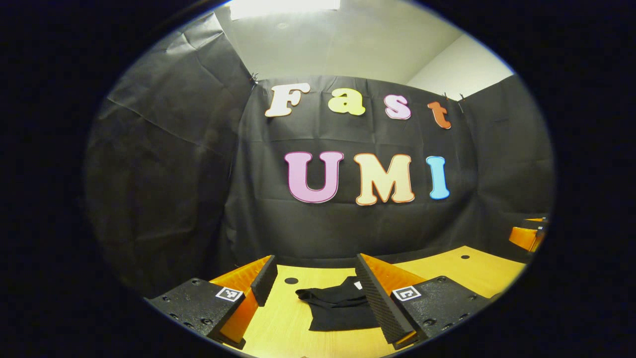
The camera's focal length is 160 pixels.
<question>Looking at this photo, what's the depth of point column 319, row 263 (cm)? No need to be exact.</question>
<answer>That's 73 cm.</answer>
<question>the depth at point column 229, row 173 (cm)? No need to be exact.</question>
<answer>80 cm.</answer>
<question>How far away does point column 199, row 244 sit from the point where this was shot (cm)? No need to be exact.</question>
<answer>About 49 cm.</answer>
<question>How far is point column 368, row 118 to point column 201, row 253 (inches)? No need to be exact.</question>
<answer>About 47 in, straight-line.</answer>
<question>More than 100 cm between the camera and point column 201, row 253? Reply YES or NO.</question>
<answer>NO</answer>
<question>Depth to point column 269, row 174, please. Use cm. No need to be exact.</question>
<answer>About 82 cm.</answer>
